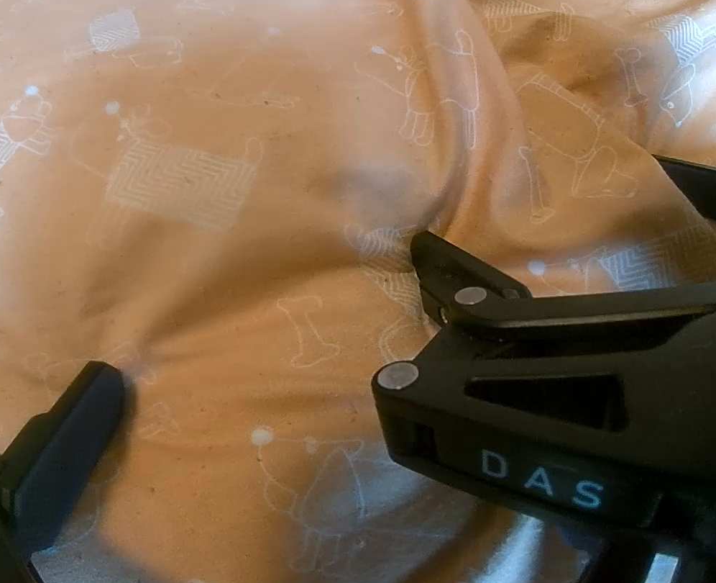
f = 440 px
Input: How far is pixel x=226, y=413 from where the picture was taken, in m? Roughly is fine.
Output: 0.10m or so.
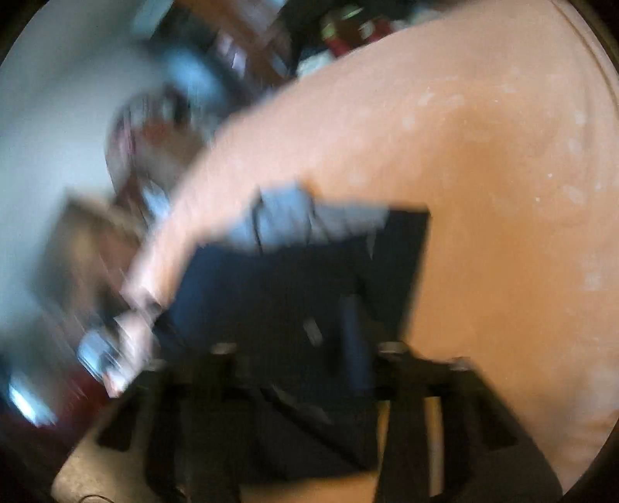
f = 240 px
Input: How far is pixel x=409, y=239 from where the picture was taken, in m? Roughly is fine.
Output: 0.26m or so.
